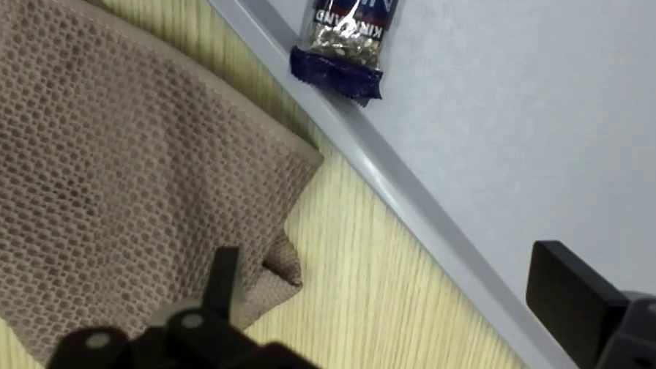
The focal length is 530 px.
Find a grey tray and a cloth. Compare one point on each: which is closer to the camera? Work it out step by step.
Grey tray: pixel (555, 129), depth ≈ 27.1 cm
Cloth: pixel (109, 168), depth ≈ 23.9 cm
Compare the depths: 23.9 < 27.1
Closer: cloth
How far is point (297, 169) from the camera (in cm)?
24.7
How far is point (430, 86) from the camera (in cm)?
26.2
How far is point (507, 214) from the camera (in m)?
0.286
